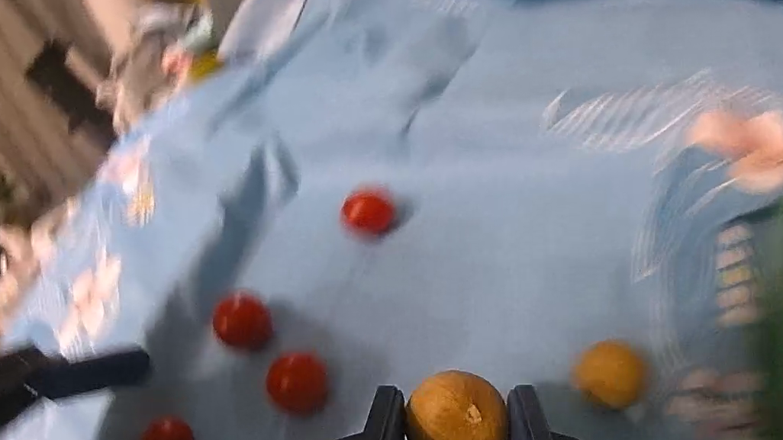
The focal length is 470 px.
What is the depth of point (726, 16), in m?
0.329
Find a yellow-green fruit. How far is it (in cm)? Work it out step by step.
Position in the image: (456, 414)
Edges: (406, 420), (507, 420)
Apparent size = 507 − 406 = 101 px
True size ≈ 2.4 cm
Depth = focal length × true size ÷ apparent size = 470 × 2.4 ÷ 101 = 11.2 cm
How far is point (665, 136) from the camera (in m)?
0.224
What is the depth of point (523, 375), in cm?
18.4
